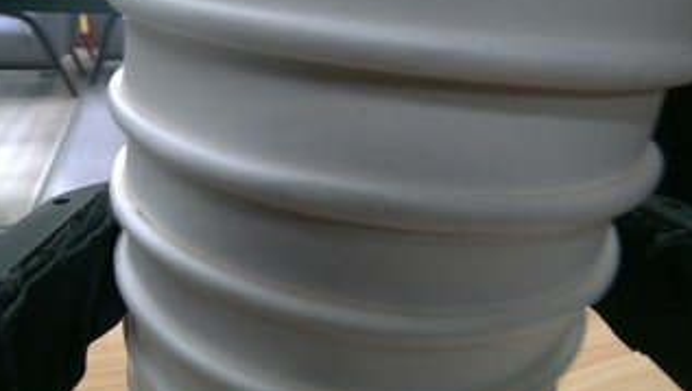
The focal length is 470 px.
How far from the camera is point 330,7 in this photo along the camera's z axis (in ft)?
0.127

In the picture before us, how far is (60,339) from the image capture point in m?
0.067

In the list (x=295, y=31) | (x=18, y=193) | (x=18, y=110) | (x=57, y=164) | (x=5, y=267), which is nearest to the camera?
(x=295, y=31)

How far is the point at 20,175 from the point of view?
181.2 centimetres

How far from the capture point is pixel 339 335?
0.160 ft

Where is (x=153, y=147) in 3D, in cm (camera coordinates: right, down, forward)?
(-2.0, -0.5, 4.8)

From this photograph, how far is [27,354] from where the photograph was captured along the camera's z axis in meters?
0.061

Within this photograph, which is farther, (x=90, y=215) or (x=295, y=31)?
(x=90, y=215)

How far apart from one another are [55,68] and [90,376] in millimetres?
3069

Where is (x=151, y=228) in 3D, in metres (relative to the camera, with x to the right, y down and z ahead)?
(-0.023, 0.004, 0.054)

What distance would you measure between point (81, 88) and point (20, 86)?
0.388 metres

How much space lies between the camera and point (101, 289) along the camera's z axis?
0.076m

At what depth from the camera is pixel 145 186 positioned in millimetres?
53

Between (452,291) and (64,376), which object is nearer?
(452,291)

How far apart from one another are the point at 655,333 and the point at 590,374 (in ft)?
1.014

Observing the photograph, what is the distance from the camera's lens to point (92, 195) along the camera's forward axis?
8.1 cm

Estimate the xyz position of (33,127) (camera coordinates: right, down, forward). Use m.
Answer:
(-1.602, -0.348, 2.278)

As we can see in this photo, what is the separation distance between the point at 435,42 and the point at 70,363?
0.071m

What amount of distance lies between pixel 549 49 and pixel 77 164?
2263 millimetres

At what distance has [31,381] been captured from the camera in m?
0.062

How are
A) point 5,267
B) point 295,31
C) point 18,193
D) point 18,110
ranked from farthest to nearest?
point 18,110, point 18,193, point 5,267, point 295,31
